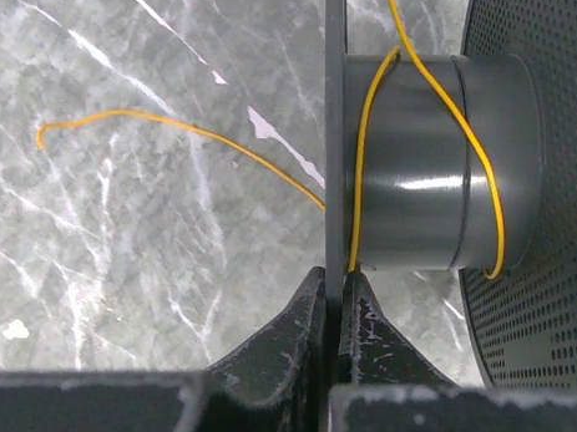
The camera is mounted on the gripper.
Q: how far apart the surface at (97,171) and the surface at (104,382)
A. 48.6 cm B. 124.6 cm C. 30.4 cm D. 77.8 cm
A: C. 30.4 cm
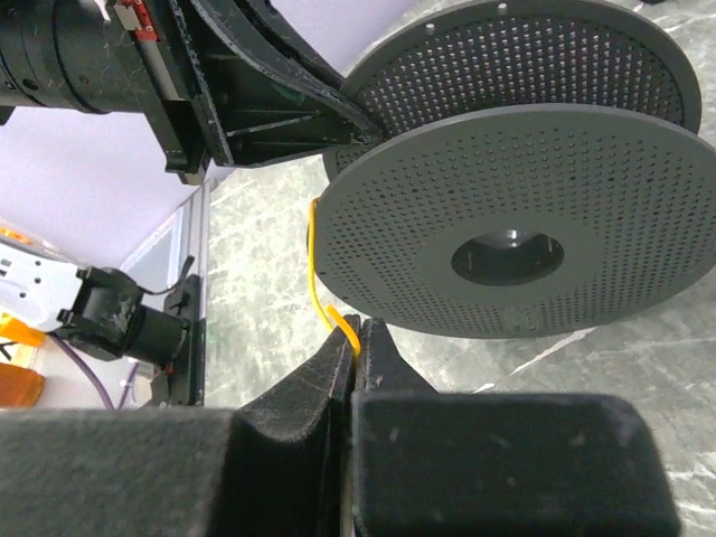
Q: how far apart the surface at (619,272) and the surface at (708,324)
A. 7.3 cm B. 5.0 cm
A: A. 7.3 cm
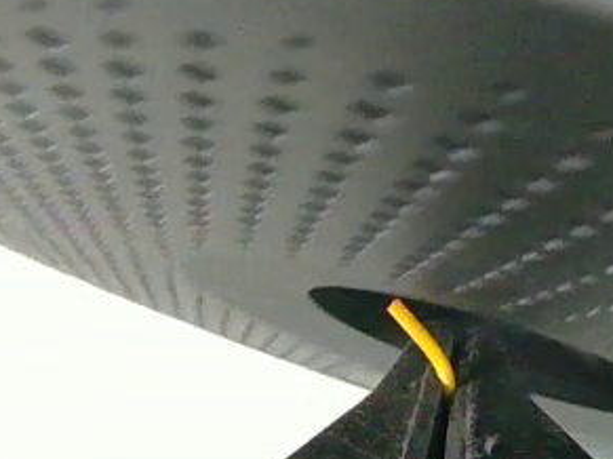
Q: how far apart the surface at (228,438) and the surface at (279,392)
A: 1.8 cm
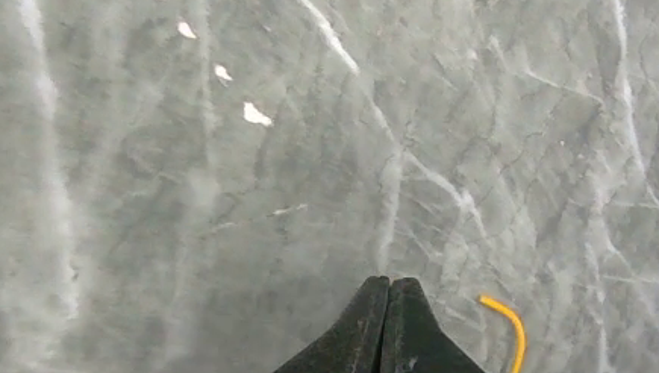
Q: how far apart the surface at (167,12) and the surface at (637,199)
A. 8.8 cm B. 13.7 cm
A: B. 13.7 cm
